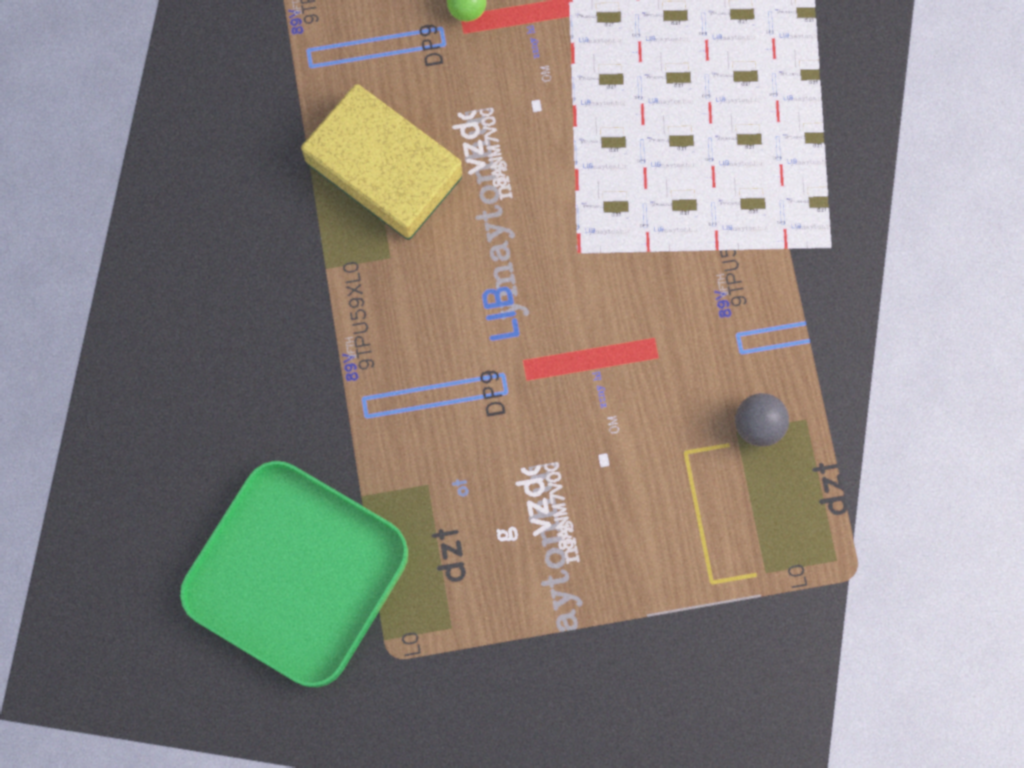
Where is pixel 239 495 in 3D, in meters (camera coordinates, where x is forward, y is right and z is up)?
(1.407, -0.216, -0.088)

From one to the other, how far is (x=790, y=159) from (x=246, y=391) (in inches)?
19.37

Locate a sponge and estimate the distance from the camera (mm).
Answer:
(382, 162), 1452 mm

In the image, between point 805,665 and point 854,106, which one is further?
point 854,106

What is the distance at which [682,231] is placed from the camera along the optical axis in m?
1.475

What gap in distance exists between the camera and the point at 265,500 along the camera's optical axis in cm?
142.1

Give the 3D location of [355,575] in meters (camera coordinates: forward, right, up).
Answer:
(1.406, -0.124, -0.152)

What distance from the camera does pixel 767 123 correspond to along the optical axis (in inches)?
58.95

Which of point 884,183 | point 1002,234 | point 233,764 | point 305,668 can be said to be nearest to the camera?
point 305,668

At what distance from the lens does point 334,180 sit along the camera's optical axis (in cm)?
147.0

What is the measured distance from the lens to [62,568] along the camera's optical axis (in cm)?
141.2

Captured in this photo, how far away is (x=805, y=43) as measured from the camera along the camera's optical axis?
1514mm

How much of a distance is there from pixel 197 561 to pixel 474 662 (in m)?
0.232

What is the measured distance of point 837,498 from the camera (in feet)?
4.664

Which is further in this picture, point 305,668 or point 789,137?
point 789,137

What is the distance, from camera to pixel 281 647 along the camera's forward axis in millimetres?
1393

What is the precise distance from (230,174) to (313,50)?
0.427 feet

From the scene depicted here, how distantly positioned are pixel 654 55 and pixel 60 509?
0.621 meters
